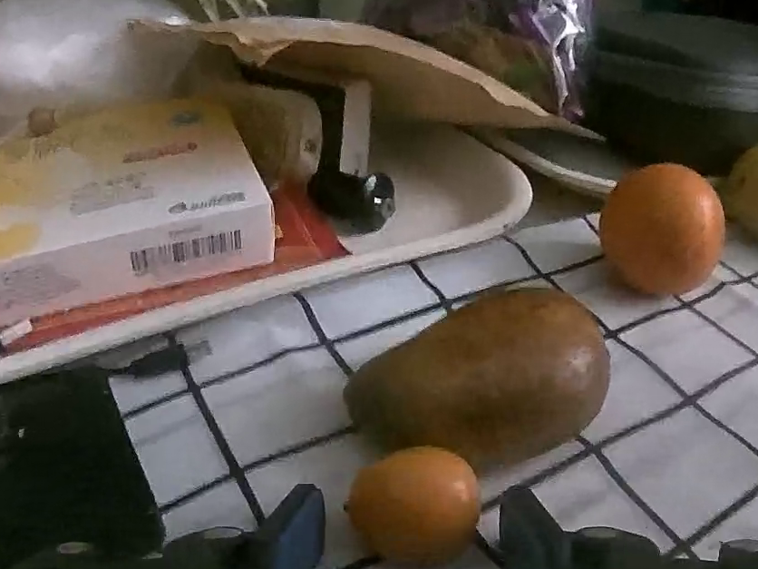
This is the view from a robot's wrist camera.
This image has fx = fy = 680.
[request] I'm curious how wide the brown oblong fruit located at 506,378 is. Answer in a sentence.
[reply] The width of the brown oblong fruit located at 506,378 is 1.7 inches.
[request] Compare the brown oblong fruit located at 506,378 with the cluttered white tray located at 461,194: which one is closer to the camera? Answer in a sentence.
[reply] Of the brown oblong fruit located at 506,378 and the cluttered white tray located at 461,194, the lower depth value goes to the brown oblong fruit.
[request] From the cluttered white tray located at 461,194, how far is the brown oblong fruit located at 506,378? Answer in a sentence.
[reply] The actual distance between the cluttered white tray located at 461,194 and the brown oblong fruit located at 506,378 is close to 5.7 inches.
